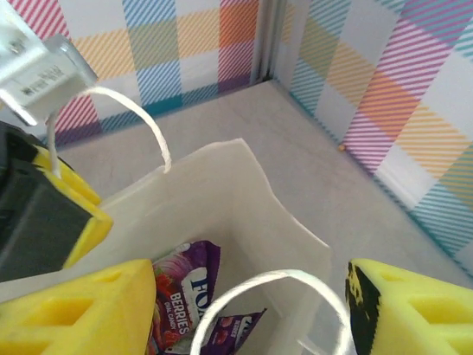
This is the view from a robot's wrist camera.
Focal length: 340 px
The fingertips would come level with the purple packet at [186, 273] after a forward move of 19.0 cm.
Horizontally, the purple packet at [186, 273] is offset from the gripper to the left.
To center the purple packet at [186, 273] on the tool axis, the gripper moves 6.3 cm left and 19.9 cm down.
